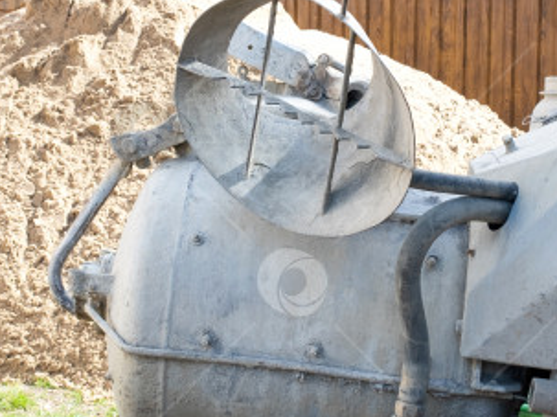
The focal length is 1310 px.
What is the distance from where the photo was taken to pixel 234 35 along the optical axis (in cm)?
404

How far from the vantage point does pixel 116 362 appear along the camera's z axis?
4.07 meters

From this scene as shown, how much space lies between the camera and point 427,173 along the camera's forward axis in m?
3.61

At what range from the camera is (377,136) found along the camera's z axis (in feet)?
12.1

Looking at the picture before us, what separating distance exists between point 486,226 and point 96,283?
4.24ft

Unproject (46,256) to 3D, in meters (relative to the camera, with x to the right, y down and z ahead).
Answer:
(-1.16, 0.24, 6.75)

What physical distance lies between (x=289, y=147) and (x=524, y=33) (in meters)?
7.46

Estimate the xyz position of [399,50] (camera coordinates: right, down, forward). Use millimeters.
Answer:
(1041, -1358, 11197)

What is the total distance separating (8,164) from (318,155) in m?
3.64

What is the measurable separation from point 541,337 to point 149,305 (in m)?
1.14

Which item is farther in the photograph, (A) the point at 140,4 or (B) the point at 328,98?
(A) the point at 140,4

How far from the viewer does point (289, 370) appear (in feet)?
12.6

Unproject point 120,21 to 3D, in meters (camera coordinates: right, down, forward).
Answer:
(-0.91, -1.09, 7.67)

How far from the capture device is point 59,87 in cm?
747

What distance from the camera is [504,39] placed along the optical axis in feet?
36.1

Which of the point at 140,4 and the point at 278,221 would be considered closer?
the point at 278,221

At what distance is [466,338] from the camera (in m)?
3.69

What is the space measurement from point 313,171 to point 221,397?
711 mm

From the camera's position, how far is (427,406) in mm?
3746

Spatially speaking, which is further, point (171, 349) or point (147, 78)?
point (147, 78)

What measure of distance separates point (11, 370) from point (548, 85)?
9.99ft
